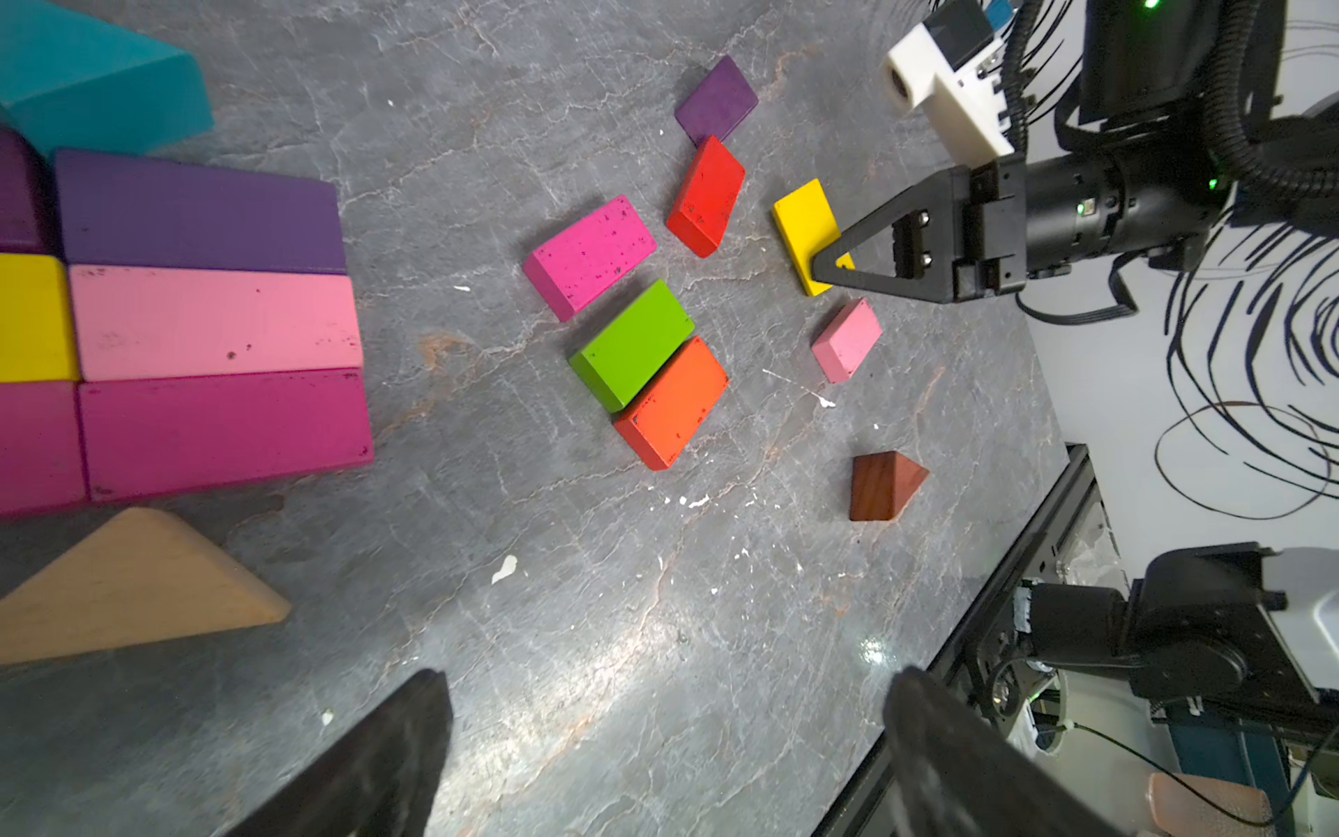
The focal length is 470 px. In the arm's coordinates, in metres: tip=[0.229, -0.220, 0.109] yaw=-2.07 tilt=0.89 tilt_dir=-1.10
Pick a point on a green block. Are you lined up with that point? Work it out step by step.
Green block: at (630, 350)
Spot straight below the gripper: (509, 620)
Offset right in the image ≈ 0.040 m
Offset up in the image ≈ 0.105 m
Image right, in the arm's axes = (cos(yaw), sin(yaw)) = (cos(-2.07), sin(-2.07)) = (-0.479, -0.878)
Image up, in the arm's axes = (-sin(yaw), cos(yaw)) = (0.878, -0.479)
Move = offset right × image right + offset up × image up = 0.040 × (-0.479, -0.878) + 0.105 × (0.878, -0.479) = (0.073, -0.085) m
New position = tip + move = (0.229, -0.220) + (0.073, -0.085) = (0.302, -0.305) m
Distance to move = √(0.073² + (-0.085)²) = 0.112 m
Lined up (within 0.02 m)? 0.112 ≥ 0.02, so no
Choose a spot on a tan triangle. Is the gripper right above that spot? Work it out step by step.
Tan triangle: at (141, 582)
Spot straight below the gripper: (509, 620)
Offset right in the image ≈ -0.095 m
Offset up in the image ≈ 0.019 m
Image right, in the arm's axes = (cos(yaw), sin(yaw)) = (cos(-2.07), sin(-2.07)) = (-0.479, -0.878)
Image up, in the arm's axes = (-sin(yaw), cos(yaw)) = (0.878, -0.479)
Move = offset right × image right + offset up × image up = -0.095 × (-0.479, -0.878) + 0.019 × (0.878, -0.479) = (0.062, 0.074) m
New position = tip + move = (0.229, -0.220) + (0.062, 0.074) = (0.291, -0.146) m
Distance to move = √(0.062² + 0.074²) = 0.097 m
Lined up (within 0.02 m)? 0.097 ≥ 0.02, so no
